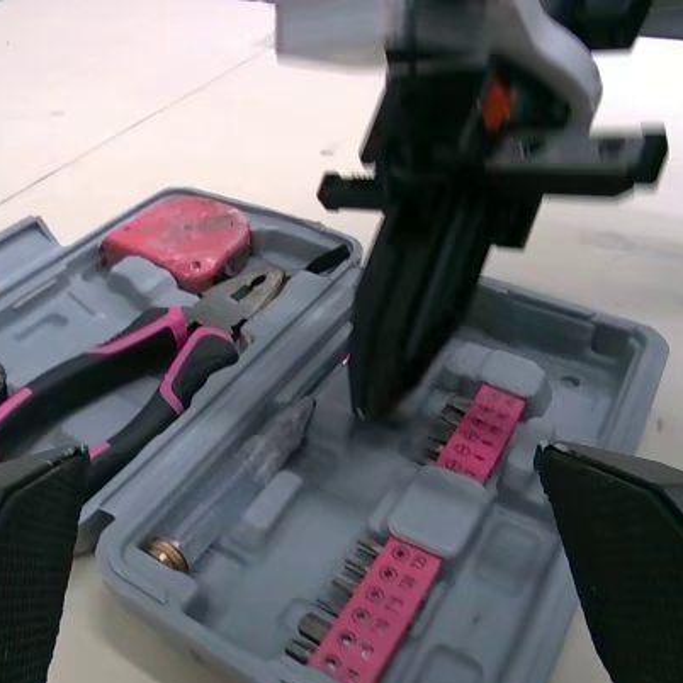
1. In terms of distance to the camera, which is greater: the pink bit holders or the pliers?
Looks like the pliers.
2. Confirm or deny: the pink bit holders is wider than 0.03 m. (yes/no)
no
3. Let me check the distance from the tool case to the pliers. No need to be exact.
Around 0.18 m, point to point.
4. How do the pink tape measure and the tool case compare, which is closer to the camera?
It looks like the tool case is nearer.
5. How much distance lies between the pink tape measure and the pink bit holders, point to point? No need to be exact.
About 0.21 m, straight-line.
